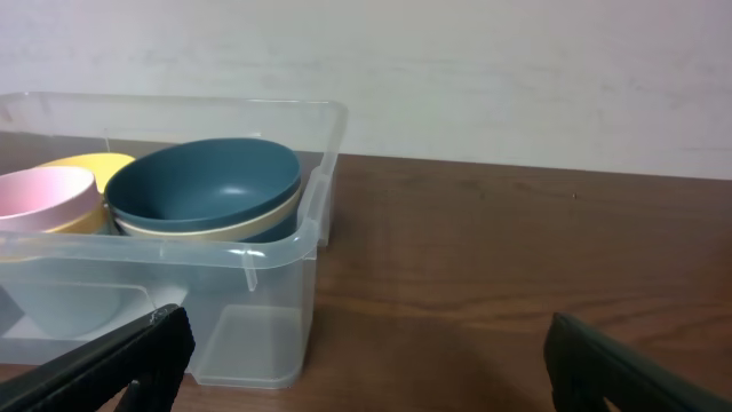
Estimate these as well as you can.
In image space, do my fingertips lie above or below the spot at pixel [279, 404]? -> Above
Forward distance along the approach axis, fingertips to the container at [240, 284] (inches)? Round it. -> 4 in
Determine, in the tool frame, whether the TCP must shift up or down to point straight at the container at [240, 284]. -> Down
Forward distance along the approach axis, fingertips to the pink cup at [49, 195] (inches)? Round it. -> 7 in
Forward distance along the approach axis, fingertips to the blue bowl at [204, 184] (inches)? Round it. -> 12 in
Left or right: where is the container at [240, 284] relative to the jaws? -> Left
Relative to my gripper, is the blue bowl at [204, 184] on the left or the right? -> Left
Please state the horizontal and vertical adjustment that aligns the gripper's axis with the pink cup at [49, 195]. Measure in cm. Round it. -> Left: 23 cm, then down: 4 cm
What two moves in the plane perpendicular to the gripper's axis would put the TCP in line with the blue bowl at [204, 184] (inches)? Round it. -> Left: 7 in, then down: 3 in
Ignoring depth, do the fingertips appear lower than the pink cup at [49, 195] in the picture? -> Yes
